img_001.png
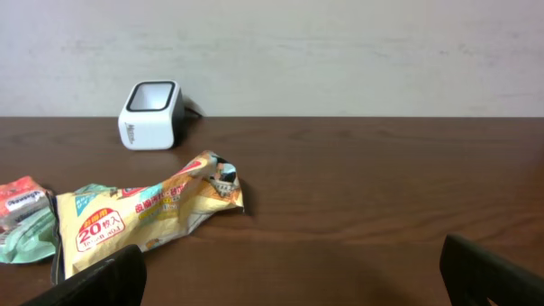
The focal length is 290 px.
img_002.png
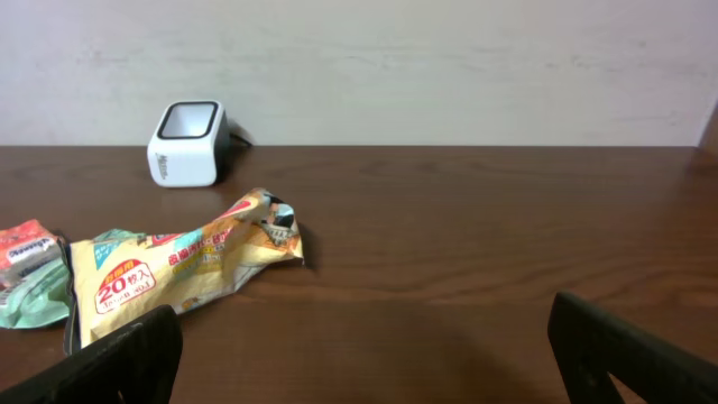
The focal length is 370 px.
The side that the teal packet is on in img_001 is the left.
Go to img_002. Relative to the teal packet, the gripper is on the right.
